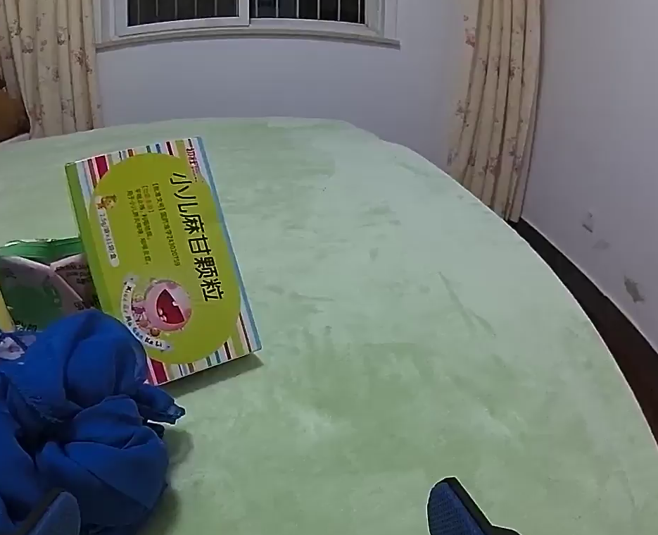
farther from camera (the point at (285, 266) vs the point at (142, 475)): point at (285, 266)
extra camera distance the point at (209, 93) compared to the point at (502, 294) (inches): 64.0
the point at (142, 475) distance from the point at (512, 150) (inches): 91.3
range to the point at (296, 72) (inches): 79.8
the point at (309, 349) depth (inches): 11.0
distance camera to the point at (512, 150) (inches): 82.1
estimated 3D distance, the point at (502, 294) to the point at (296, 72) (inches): 76.4
